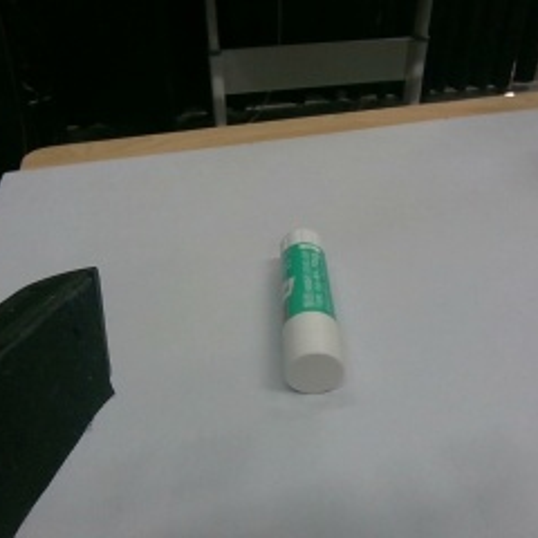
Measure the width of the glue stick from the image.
2.2 centimetres

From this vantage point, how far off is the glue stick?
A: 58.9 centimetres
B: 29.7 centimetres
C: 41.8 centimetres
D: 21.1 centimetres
D: 21.1 centimetres

